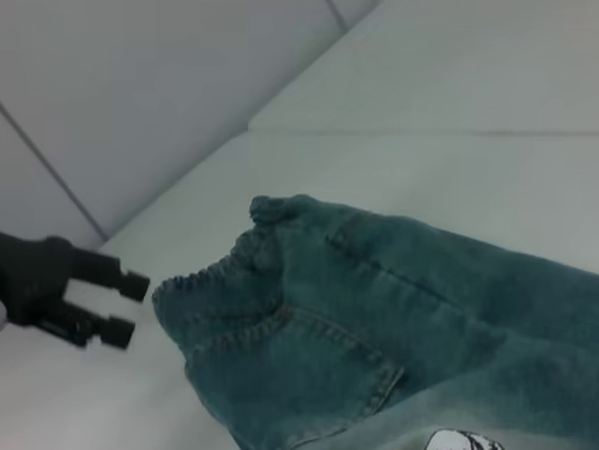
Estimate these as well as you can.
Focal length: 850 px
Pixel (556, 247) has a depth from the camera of 18 inches.
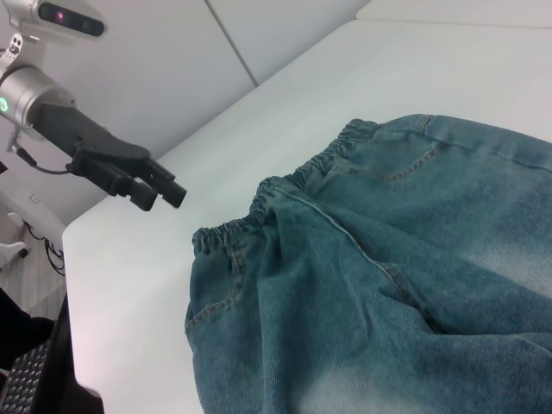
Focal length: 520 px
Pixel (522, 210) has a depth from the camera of 14 inches.
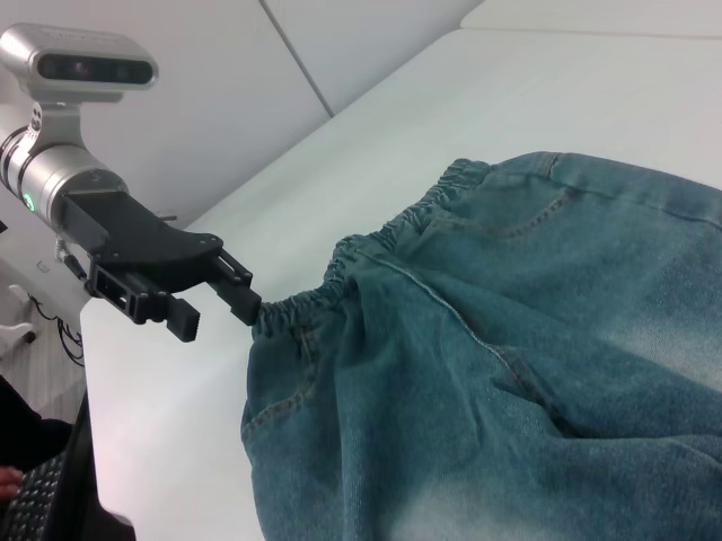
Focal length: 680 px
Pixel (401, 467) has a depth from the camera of 14 inches.
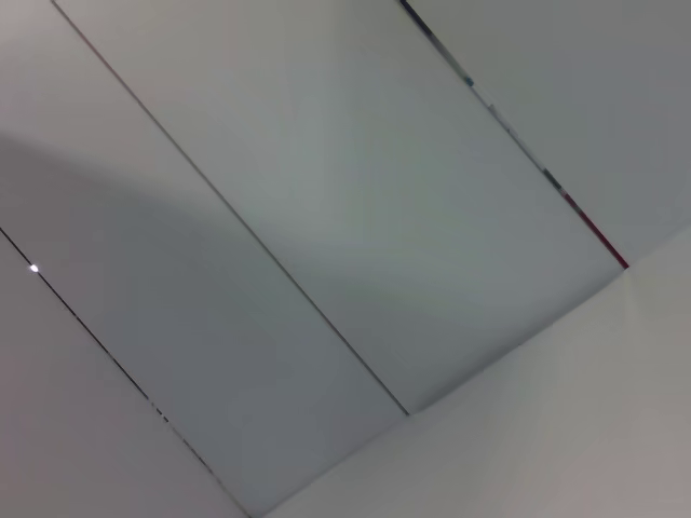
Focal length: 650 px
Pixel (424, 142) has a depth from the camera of 33 inches.
